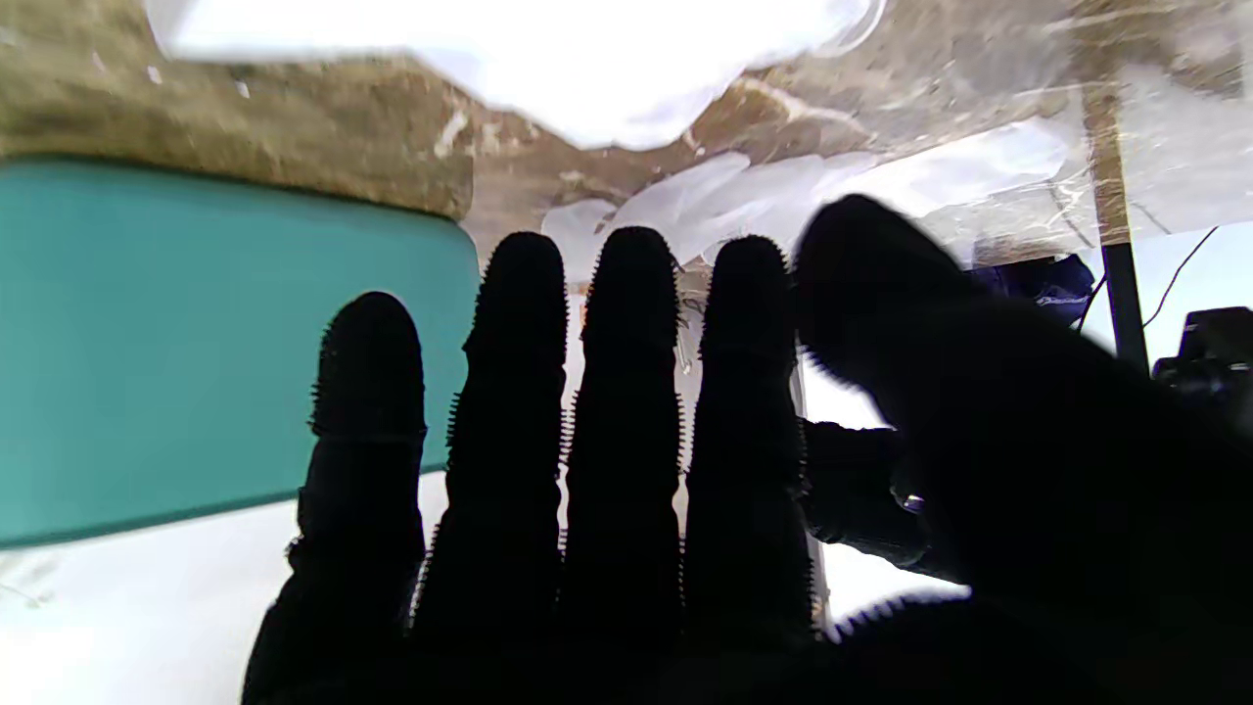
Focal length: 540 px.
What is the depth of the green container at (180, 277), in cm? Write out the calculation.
Real size ≈ 14.3 cm
Edges: (239, 183), (239, 506)
Size in pixels = 506 - 183 = 323 px
Depth = focal length · real size / size in pixels = 540 · 14.3 / 323 = 23.9 cm
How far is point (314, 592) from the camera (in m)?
0.089
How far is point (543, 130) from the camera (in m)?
0.227
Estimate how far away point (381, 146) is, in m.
0.232
